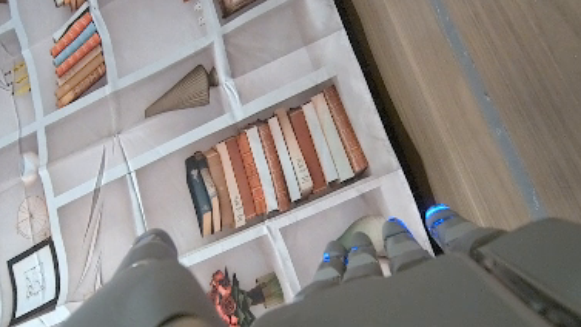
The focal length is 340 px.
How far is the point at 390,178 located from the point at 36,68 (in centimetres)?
65.6

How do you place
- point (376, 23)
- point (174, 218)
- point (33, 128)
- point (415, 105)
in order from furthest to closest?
1. point (33, 128)
2. point (174, 218)
3. point (376, 23)
4. point (415, 105)

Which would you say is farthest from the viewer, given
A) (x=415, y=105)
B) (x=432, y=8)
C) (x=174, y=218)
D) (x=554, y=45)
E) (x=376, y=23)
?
(x=174, y=218)

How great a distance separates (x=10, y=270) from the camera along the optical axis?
537 mm

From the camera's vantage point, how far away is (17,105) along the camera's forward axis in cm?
61.5

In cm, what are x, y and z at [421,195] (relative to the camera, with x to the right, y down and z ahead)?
(17.2, 4.0, 46.6)

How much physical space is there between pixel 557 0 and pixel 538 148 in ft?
0.268

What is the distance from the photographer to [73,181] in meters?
0.553

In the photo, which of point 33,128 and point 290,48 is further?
point 33,128

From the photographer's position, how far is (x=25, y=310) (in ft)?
1.688

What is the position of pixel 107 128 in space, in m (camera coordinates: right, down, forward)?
(-0.313, -0.053, 0.567)

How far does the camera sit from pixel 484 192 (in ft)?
1.019

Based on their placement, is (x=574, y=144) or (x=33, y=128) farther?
(x=33, y=128)

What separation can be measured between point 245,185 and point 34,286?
0.390 metres

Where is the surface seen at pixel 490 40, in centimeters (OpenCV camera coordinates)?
(12.6, -7.1, 23.4)

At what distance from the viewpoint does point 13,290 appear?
1.733 feet

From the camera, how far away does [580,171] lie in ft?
0.634

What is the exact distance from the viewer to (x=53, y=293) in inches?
20.20

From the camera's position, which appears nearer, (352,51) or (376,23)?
(376,23)

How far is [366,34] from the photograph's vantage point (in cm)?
51.5

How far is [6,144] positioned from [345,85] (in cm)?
61.1

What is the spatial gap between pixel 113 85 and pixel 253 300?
1.374 feet

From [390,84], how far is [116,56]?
47.1 centimetres
